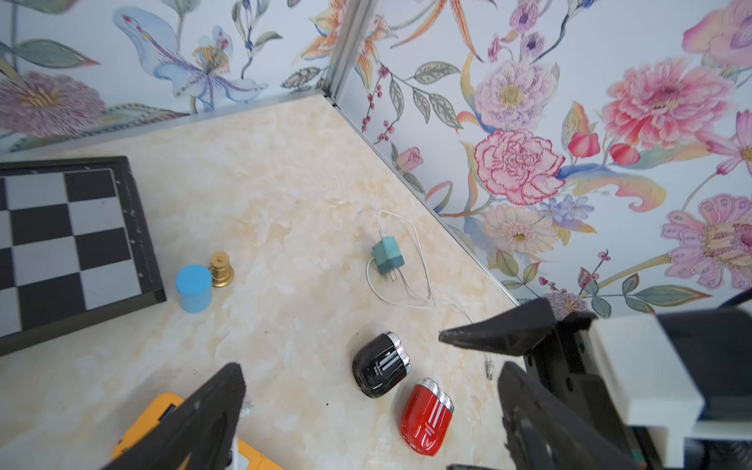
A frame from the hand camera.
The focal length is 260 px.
sideways move to the blue cylinder at (194, 276) (m) = left 0.171
the teal adapter at (387, 253) depth (m) = 0.401
hand lateral shift for the teal adapter at (387, 253) (m) = right 0.024
the blue cylinder at (194, 276) approach depth from the fingertips (m) = 0.145
